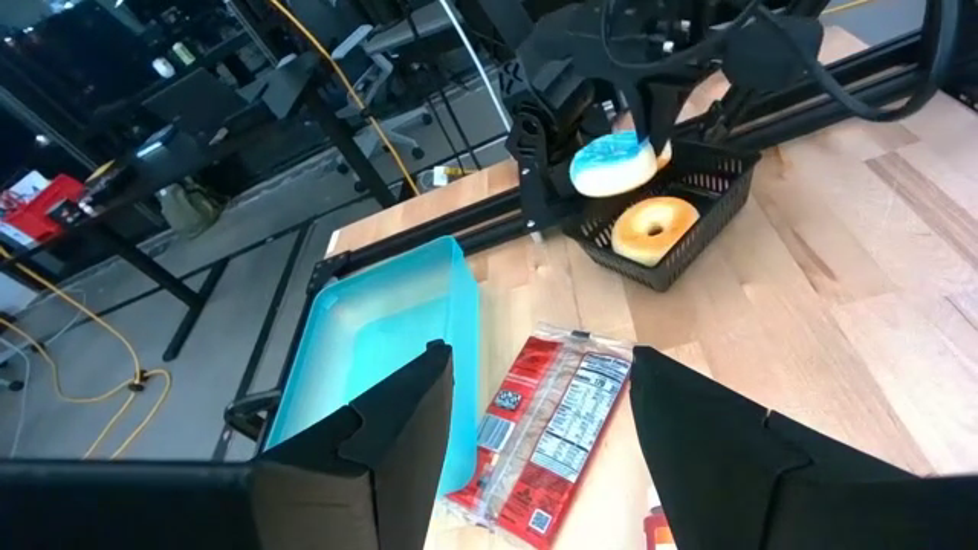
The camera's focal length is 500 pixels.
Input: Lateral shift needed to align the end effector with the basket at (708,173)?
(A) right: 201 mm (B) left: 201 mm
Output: A
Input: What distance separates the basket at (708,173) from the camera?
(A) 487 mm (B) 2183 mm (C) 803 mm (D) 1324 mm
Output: A
